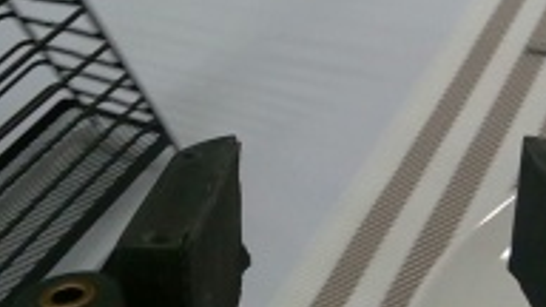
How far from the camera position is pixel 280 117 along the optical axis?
29.3 centimetres

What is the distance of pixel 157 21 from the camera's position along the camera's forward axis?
40.3 cm

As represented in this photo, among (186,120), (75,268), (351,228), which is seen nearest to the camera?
(351,228)

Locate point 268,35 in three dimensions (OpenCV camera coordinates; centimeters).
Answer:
(-0.1, -6.6, 34.6)

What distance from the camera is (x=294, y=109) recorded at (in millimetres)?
293

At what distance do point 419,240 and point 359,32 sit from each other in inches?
5.44

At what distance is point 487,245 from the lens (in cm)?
18.9

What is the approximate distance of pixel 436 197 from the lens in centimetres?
22.8

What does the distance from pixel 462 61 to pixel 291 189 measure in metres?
0.098

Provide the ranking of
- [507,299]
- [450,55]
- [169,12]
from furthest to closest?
[169,12]
[450,55]
[507,299]

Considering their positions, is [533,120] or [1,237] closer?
[533,120]

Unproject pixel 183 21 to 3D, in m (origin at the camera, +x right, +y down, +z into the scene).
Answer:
(-0.055, -0.082, 0.391)

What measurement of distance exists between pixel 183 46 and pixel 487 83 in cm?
18.4

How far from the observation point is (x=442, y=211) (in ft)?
0.732

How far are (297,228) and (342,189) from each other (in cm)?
2.5

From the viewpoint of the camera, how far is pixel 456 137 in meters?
0.245

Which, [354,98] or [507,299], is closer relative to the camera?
[507,299]

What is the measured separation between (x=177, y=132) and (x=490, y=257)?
175mm

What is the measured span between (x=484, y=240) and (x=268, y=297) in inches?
3.16

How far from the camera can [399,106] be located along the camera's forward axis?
26.9 centimetres

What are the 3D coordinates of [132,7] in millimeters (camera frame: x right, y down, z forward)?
(-95, -100, 431)

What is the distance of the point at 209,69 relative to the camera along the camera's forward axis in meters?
0.343

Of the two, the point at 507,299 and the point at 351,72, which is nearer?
the point at 507,299
